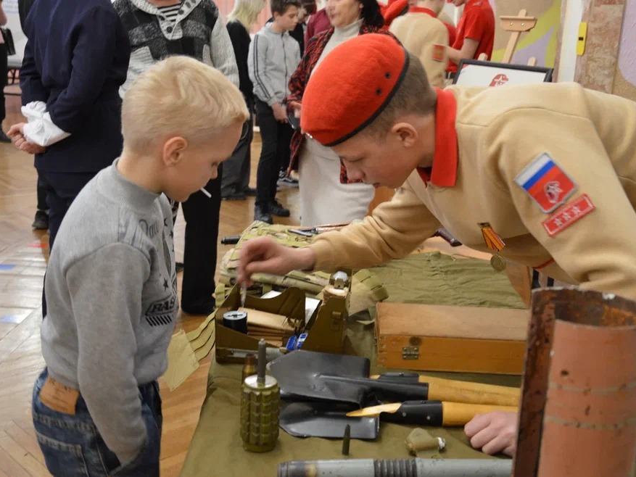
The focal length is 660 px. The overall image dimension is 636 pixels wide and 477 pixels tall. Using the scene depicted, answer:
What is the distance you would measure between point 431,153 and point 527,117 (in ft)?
0.78

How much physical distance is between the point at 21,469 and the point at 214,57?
1.73 m

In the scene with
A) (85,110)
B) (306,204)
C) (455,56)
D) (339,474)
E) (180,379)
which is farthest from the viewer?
(455,56)

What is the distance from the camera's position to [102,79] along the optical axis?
2.25 metres

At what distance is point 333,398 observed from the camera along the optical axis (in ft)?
4.08

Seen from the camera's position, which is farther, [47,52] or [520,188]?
[47,52]

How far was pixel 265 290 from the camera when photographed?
1.77 meters

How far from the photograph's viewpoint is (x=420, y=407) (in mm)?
1207

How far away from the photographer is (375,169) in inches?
49.5

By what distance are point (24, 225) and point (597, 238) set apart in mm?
4390

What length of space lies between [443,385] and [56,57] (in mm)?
1752

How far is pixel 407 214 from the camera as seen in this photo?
158cm

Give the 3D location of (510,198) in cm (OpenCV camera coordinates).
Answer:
(33, -7, 113)

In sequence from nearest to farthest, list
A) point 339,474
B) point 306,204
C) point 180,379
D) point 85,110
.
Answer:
point 339,474
point 180,379
point 85,110
point 306,204

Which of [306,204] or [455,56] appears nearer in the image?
[306,204]

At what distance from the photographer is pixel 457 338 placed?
141cm

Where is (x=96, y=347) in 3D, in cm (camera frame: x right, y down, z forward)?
(-40, 19, 118)

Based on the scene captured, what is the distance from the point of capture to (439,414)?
1190 mm

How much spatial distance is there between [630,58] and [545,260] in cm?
174

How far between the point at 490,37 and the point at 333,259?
3140mm

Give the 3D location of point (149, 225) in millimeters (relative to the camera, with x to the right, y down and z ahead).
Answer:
(-321, -24, 1261)

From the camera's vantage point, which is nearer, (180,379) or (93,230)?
(93,230)

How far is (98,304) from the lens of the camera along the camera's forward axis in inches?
45.5
